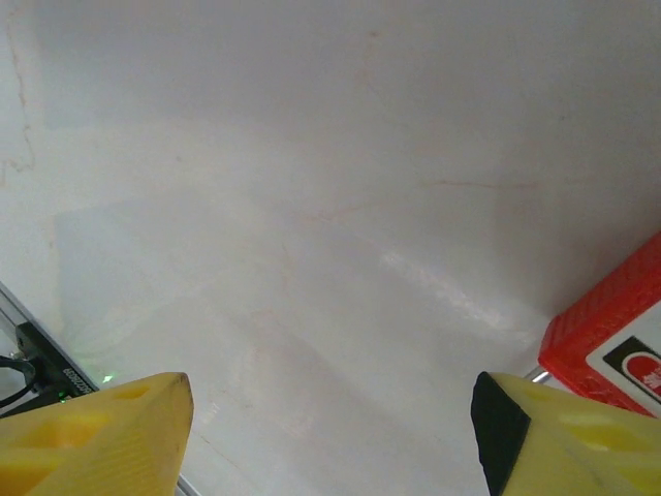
Prompt: Taking the red lock at (609, 339) as the reference, how far behind it is the spot at (188, 348) in depth?
Response: Behind the red lock at (609, 339), at a greater camera distance, sits the spot at (188, 348), by 13.5 cm.

Prompt: Taking the spot at (615, 94) as the reference, how far behind it is the spot at (89, 317) in depth?
Response: Behind the spot at (615, 94), at a greater camera distance, sits the spot at (89, 317), by 19.5 cm.

Prompt: Taking the spot at (635, 51) as the reference, how far behind it is the spot at (271, 298) in depth?
Response: Behind the spot at (635, 51), at a greater camera distance, sits the spot at (271, 298), by 8.5 cm.

Prompt: Taking the spot at (592, 231) as the reference, how far behind it is the spot at (203, 203) in depth?
Response: Behind the spot at (592, 231), at a greater camera distance, sits the spot at (203, 203), by 7.8 cm.

Prompt: Checking: how far is the spot at (592, 231) from the spot at (203, 203)?
Response: The distance separating the spot at (592, 231) and the spot at (203, 203) is roughly 14.2 cm.

Prompt: How much is the distance from the spot at (635, 51) to the red lock at (609, 339)?
Response: The estimated distance from the red lock at (609, 339) to the spot at (635, 51) is 6.0 cm.

